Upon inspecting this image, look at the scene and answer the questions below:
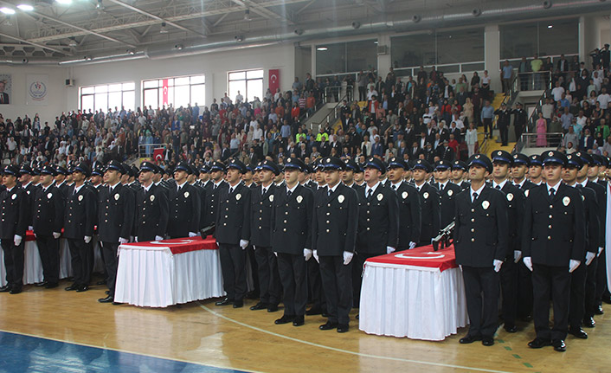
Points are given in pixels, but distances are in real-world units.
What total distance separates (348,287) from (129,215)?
3.68m

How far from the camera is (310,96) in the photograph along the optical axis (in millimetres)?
24125

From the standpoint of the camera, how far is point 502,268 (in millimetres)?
6566

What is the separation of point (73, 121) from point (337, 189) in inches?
1014

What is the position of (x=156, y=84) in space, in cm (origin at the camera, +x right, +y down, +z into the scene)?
(-772, -528, 3123)

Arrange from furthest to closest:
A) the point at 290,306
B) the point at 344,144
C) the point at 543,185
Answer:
the point at 344,144
the point at 290,306
the point at 543,185

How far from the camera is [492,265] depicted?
605 cm

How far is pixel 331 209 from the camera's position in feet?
22.5

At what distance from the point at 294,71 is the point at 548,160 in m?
21.6

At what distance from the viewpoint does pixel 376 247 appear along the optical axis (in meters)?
7.31

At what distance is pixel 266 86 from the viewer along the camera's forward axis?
27844mm

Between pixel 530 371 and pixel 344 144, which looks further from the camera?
pixel 344 144

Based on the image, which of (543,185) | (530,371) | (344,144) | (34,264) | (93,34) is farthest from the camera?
(93,34)

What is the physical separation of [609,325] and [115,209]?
262 inches

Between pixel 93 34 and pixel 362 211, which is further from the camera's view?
pixel 93 34

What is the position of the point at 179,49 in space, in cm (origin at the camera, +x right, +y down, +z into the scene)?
(-563, -612, 2702)

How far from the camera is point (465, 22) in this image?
2138cm

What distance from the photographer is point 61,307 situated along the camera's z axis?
8.14m

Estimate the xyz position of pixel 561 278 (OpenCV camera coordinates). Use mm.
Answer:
(2499, 896, 5898)

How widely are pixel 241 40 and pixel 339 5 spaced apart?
14.2 ft

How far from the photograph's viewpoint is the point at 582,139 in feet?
51.9

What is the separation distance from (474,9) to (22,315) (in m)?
17.9

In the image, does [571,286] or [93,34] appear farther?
[93,34]
